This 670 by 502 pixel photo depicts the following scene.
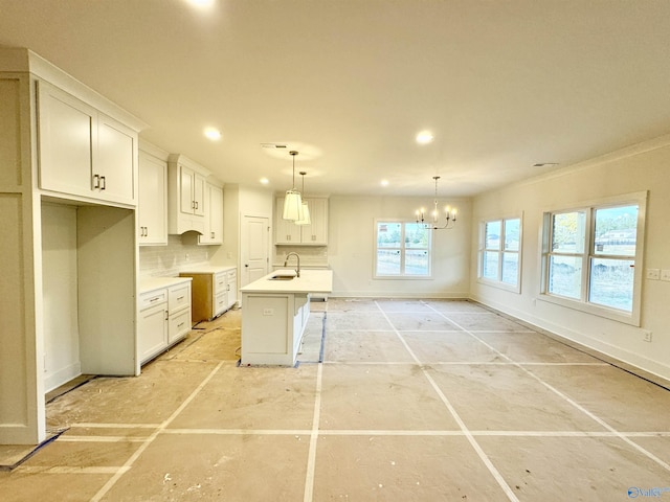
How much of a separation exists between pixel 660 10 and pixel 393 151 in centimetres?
239

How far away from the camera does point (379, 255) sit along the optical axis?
24.1ft

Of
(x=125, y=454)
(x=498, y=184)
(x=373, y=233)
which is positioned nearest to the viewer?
(x=125, y=454)

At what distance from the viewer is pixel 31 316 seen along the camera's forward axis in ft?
6.39

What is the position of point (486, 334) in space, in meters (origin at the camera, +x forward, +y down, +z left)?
(4.49, 1.26, -2.30)

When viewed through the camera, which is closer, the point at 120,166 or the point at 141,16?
the point at 141,16

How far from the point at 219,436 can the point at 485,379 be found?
2.54 meters

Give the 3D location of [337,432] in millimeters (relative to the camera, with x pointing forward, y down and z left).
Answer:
(2168, 1330, -19)

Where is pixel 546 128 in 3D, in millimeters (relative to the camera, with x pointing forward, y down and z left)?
(2871, -1193, -2056)

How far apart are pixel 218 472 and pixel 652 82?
3839mm

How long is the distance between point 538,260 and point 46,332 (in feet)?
21.1

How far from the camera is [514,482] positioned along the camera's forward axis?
174 cm

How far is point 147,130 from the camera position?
3.12m

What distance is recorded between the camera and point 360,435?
2.13 metres

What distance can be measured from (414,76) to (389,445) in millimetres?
2530

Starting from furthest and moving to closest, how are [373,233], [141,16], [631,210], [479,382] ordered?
[373,233] → [631,210] → [479,382] → [141,16]

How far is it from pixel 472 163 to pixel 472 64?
256 cm

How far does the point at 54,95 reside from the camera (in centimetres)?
205

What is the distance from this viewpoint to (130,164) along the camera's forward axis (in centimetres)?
288

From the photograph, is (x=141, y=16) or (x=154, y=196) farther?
(x=154, y=196)

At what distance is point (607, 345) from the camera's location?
372 cm

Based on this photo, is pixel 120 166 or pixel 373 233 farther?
pixel 373 233

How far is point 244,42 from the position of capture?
169 centimetres
